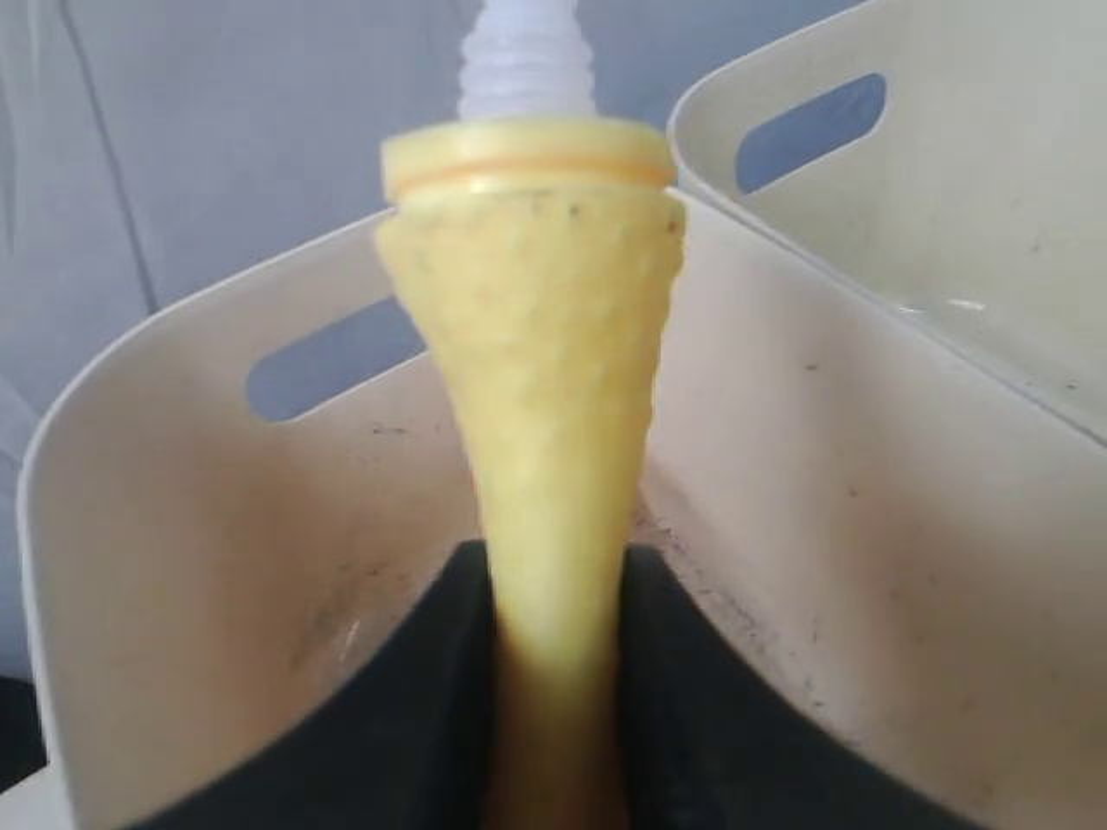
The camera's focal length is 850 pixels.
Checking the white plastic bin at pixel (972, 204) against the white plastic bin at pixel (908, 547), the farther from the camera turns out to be the white plastic bin at pixel (972, 204).
